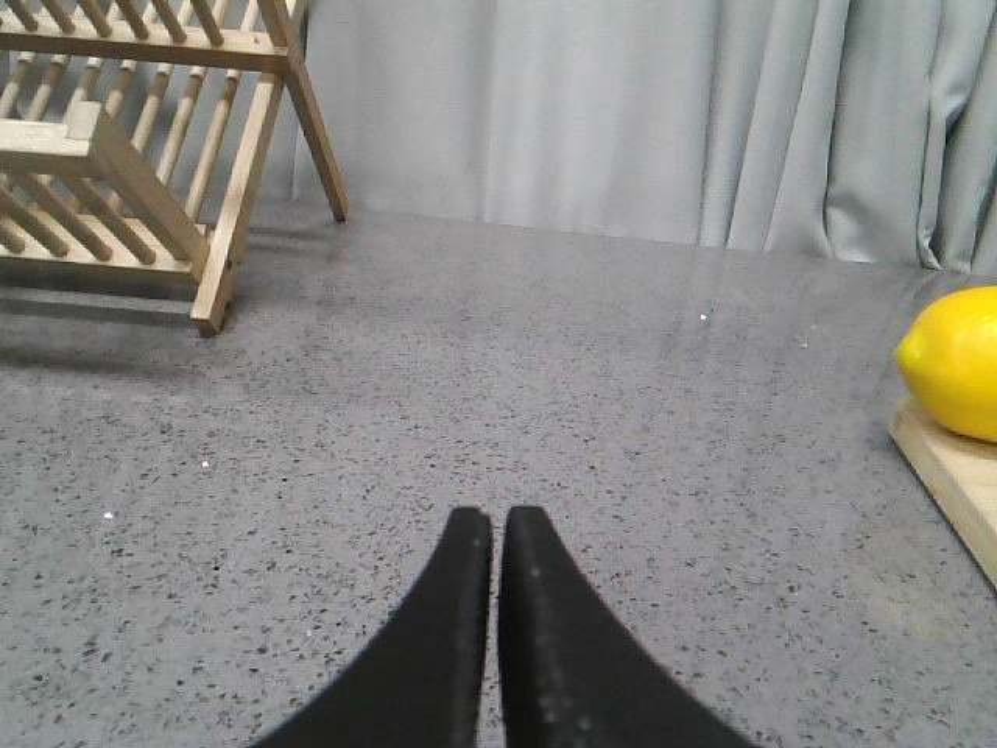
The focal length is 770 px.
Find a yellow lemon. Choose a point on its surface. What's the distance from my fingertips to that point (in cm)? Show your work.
Where the fingertips would meet: pixel (496, 560), depth ≈ 11.6 cm
Yellow lemon: pixel (946, 357), depth ≈ 30.1 cm
Forward = object depth − fingertip depth = 30.1 − 11.6 = 18.5 cm
Right of the fingertips ≈ 17.4 cm
Down from the fingertips ≈ -2.7 cm
Distance = √(forward² + right² + down²) = √(18.5² + 17.4² + (-2.7)²) = 25.5 cm
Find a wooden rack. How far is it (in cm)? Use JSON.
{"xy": [67, 175], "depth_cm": 30.7}
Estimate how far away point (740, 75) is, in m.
0.64
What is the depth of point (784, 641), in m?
0.23
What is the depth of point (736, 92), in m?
0.65
